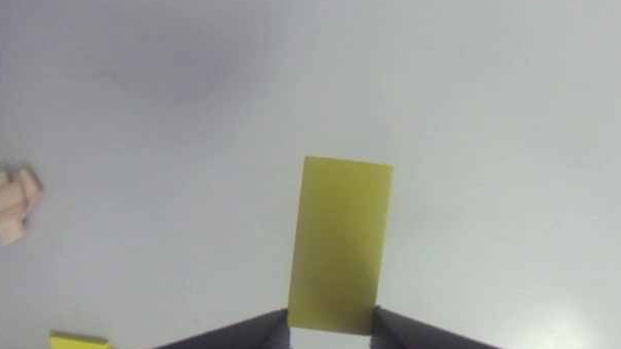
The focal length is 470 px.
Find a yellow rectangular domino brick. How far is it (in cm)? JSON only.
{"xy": [346, 187], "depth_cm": 12.5}
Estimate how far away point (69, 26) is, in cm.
22.2
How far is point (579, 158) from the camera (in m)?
0.214
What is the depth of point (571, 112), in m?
0.212
